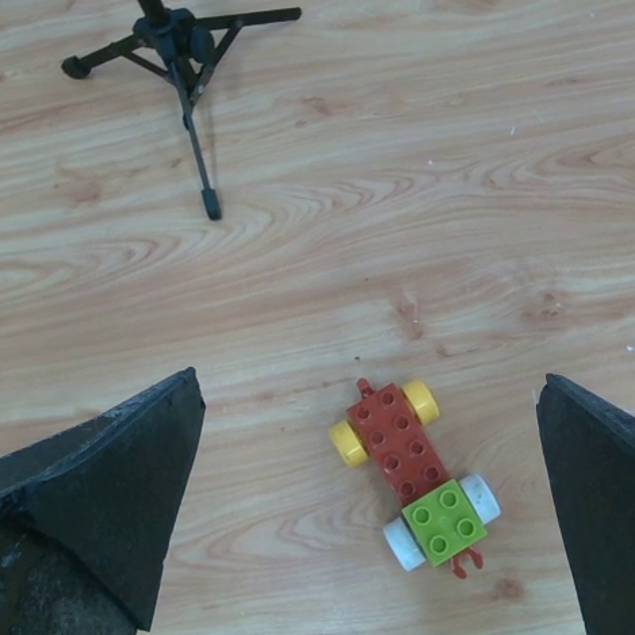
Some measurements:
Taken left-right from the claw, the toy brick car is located 39 mm right.
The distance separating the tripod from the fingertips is 332 mm.
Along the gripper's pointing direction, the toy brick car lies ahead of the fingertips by 30 mm.
